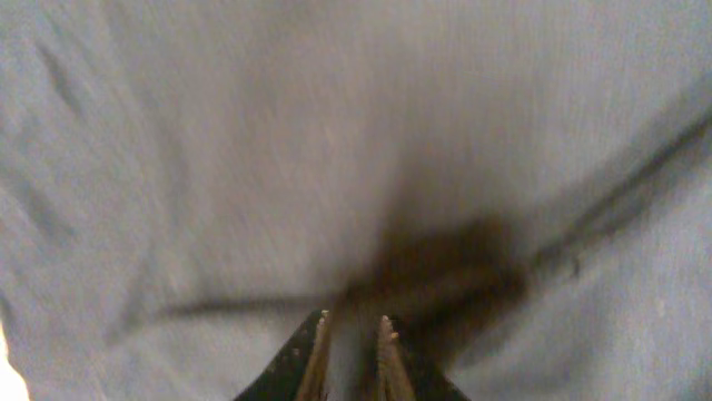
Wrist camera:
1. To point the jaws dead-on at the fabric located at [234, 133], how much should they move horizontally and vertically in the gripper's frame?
5.2 cm left; 3.1 cm up
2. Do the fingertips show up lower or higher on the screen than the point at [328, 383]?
Higher
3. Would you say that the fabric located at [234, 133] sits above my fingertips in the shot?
Yep
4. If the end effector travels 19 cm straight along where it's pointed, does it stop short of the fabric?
Nope
